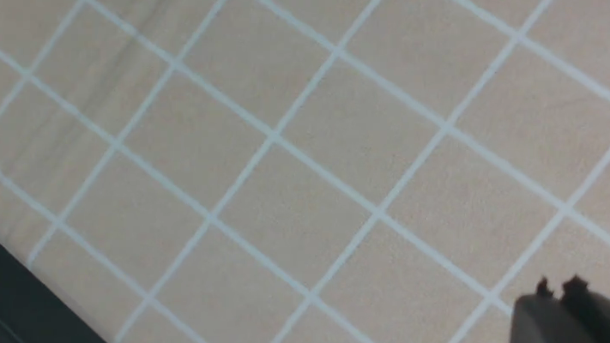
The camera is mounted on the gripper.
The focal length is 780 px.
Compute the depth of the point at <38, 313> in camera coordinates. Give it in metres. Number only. 0.529
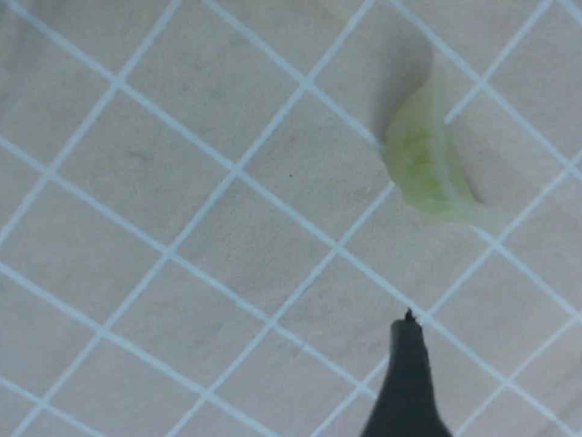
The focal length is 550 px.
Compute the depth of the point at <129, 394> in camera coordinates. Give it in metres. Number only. 0.221
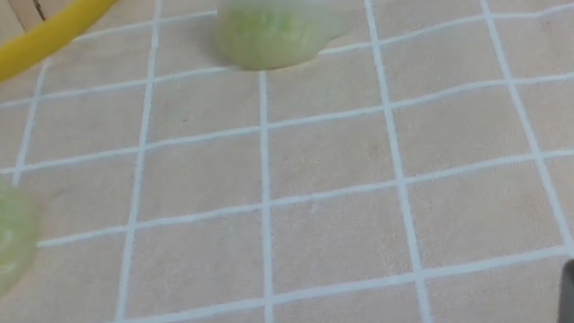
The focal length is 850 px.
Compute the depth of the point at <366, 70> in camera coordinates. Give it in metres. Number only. 0.339
